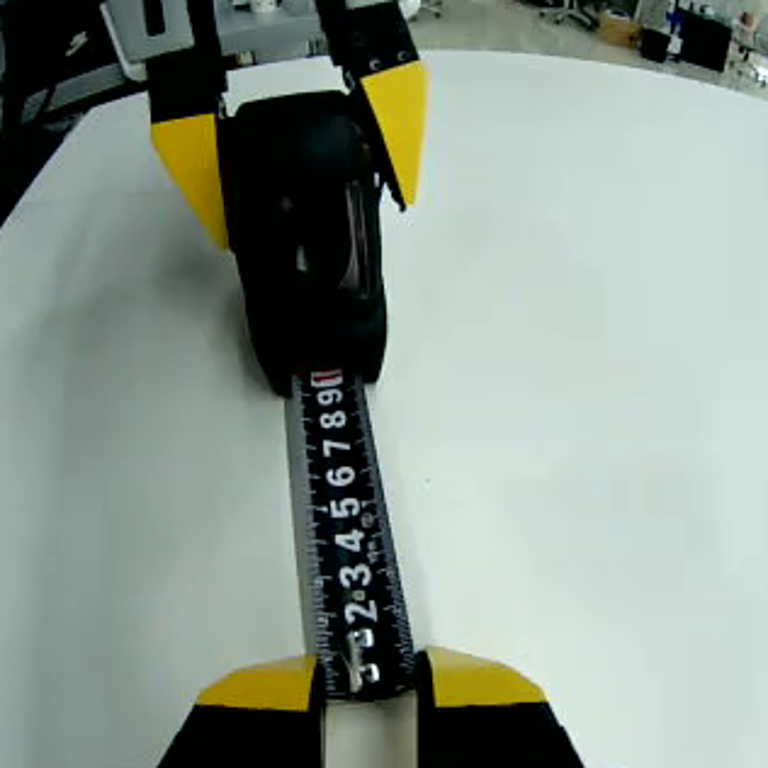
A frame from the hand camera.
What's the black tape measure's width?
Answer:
Roughly 0.02 metres
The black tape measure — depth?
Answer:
Roughly 0.12 metres
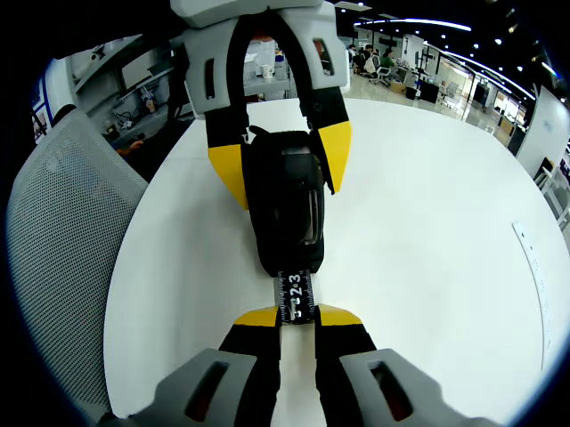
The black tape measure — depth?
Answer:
Roughly 0.12 metres
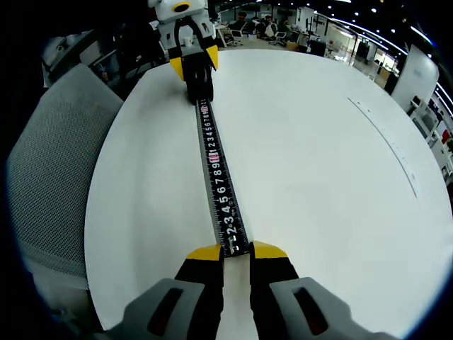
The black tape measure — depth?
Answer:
Roughly 0.13 metres
